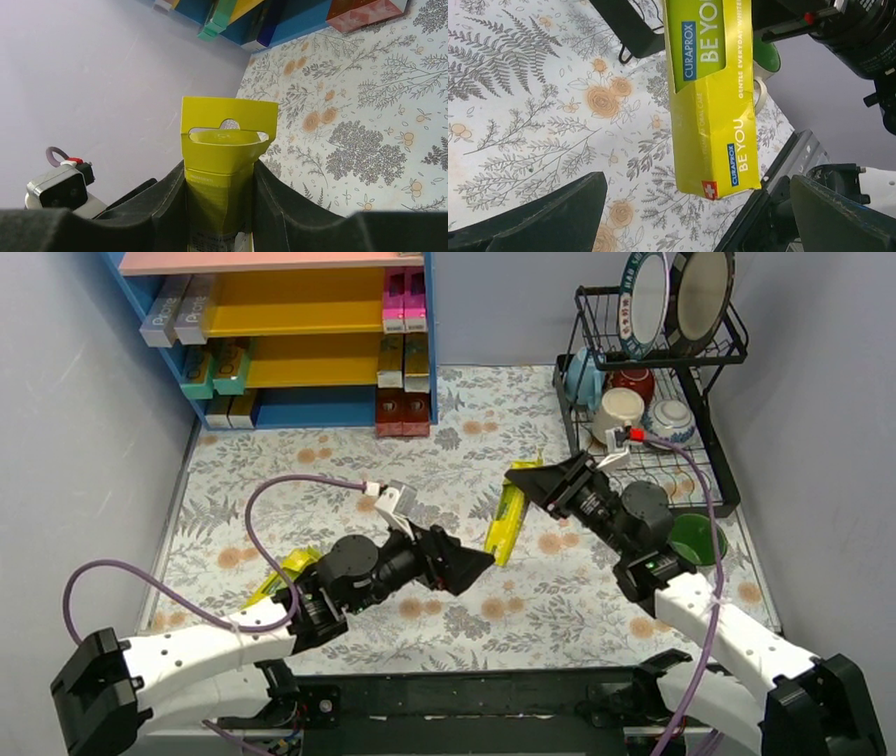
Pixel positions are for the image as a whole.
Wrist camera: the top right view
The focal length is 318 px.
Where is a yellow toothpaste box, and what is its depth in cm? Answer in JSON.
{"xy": [710, 84], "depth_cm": 15.8}
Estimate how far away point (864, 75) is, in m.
0.267
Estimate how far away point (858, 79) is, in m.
0.619
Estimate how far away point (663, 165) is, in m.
0.411
